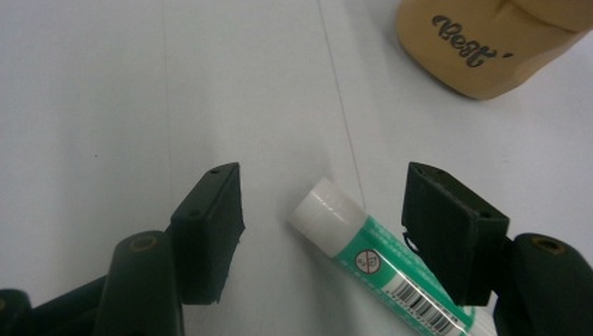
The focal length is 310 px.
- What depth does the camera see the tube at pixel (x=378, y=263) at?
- 12.0 cm
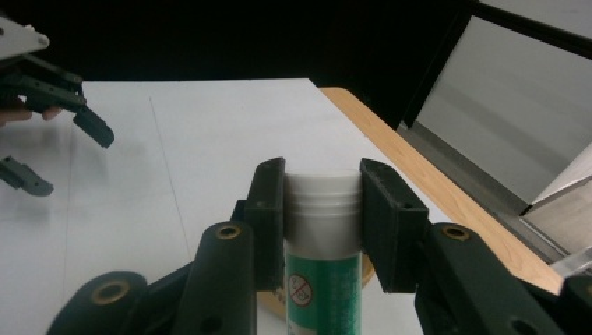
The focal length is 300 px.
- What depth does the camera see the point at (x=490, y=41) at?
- 141.4 cm
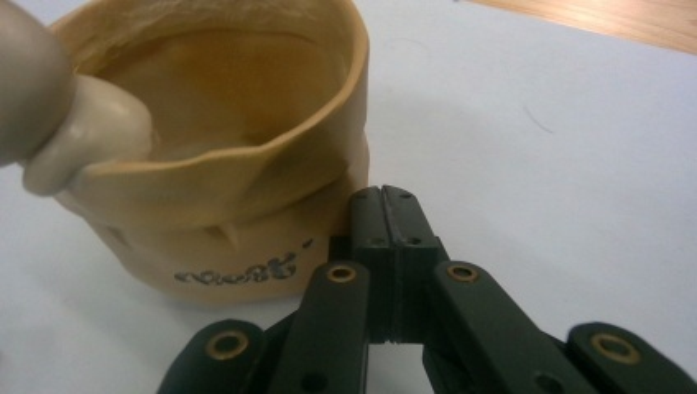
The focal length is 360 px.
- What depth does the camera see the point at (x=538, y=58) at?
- 17.9 cm
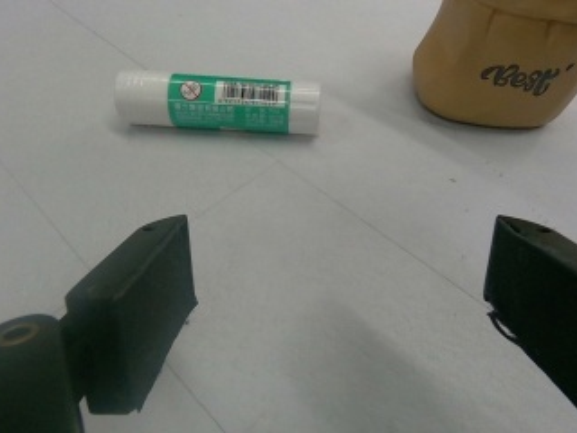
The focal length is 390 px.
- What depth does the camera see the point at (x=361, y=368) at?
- 12.8 cm
